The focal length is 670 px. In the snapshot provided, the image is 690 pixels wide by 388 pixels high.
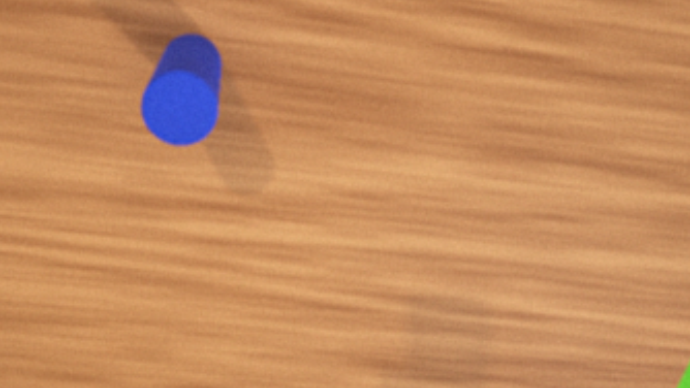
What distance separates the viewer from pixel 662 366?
1.221 feet

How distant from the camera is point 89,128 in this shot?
0.28m

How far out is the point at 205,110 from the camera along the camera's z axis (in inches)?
8.26

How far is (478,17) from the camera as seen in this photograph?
287mm

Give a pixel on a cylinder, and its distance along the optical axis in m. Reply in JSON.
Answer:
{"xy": [184, 91], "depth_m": 0.207}

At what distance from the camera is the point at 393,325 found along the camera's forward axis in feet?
1.11

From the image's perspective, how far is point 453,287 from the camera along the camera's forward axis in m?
0.34

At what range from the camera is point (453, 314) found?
34.1cm
